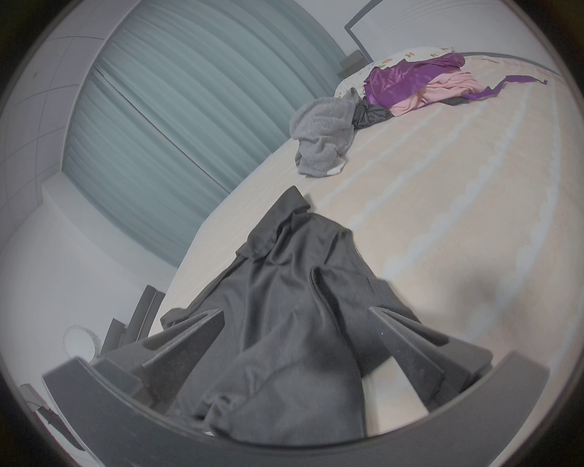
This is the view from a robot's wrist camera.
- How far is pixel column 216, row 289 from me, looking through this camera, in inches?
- Roughly 12.0 inches
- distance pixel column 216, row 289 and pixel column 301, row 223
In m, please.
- Roughly 0.231 meters
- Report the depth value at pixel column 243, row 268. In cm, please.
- Roughly 27.9 centimeters
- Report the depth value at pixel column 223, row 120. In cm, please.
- Roughly 111.7 centimeters
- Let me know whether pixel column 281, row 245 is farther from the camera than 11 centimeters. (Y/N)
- Y
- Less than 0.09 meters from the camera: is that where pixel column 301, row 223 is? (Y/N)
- N
